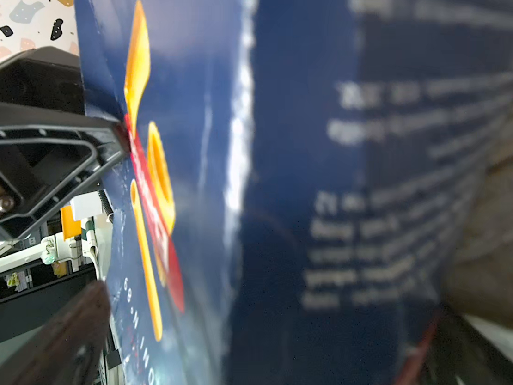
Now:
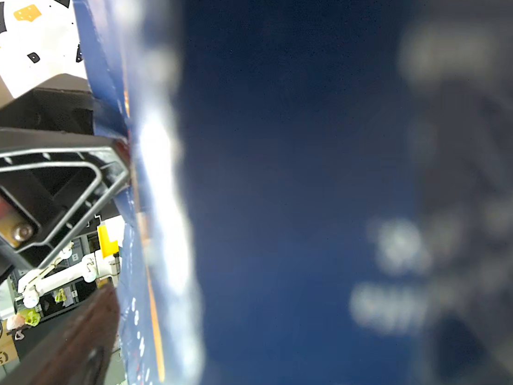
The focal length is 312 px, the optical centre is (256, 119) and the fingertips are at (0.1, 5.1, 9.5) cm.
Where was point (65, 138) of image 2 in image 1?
[61, 117]
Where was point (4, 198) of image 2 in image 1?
out of view
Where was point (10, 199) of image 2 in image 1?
out of view
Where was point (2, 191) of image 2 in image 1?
out of view
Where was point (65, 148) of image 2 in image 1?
[63, 126]
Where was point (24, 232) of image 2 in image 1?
[6, 203]
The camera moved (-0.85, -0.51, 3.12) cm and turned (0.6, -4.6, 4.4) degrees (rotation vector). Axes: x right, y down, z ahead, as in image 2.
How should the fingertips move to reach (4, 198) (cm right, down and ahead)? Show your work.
In image 1: out of view, so can't triangulate
Depth by eye: about 13.8 cm
Right of the camera: about -11.2 cm
Down from the camera: about 3.3 cm
From the fingertips = (right, down, depth) - fingertips = (-11.2, 3.3, 13.8) - (0.1, 5.1, 9.5) = (-11.3, -1.8, 4.3) cm
Between the fingers? no
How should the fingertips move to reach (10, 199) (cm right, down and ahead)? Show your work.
In image 1: out of view, so can't triangulate
Depth by eye: about 13.9 cm
Right of the camera: about -11.0 cm
Down from the camera: about 3.4 cm
From the fingertips = (right, down, depth) - fingertips = (-11.0, 3.4, 13.9) - (0.1, 5.1, 9.5) = (-11.1, -1.7, 4.4) cm
Between the fingers? no
